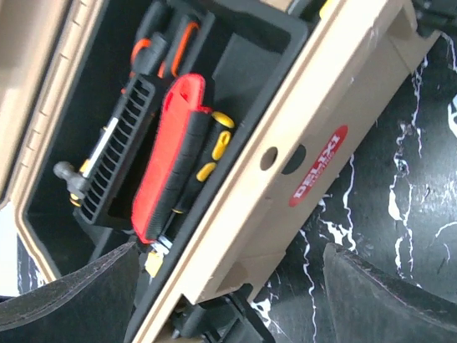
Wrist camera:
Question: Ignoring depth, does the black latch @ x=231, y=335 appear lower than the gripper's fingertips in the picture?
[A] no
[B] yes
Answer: B

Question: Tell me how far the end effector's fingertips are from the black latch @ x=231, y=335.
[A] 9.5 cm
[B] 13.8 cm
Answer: B

